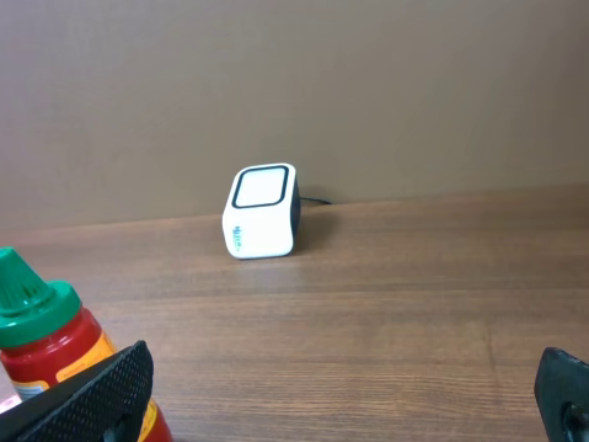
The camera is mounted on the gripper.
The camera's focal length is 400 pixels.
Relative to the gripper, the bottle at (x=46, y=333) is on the left.
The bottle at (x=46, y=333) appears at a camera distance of 190 millimetres.
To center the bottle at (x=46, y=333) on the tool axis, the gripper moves 144 millimetres left and 57 millimetres down.
